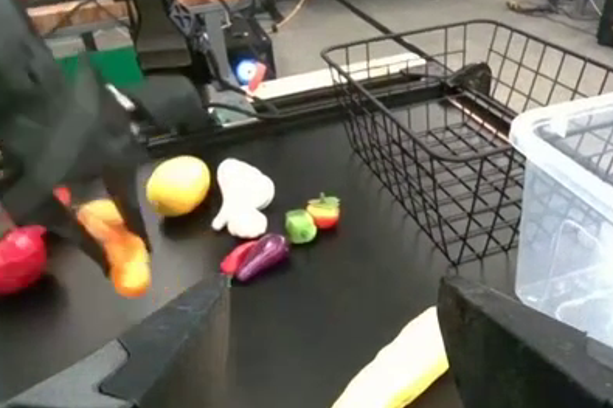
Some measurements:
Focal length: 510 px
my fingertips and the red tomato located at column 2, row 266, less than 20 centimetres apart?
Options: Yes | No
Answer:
No
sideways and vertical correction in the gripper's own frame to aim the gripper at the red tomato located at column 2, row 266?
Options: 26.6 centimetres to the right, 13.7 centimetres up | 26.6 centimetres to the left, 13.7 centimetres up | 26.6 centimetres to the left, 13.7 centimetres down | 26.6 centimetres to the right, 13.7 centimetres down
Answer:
26.6 centimetres to the left, 13.7 centimetres down
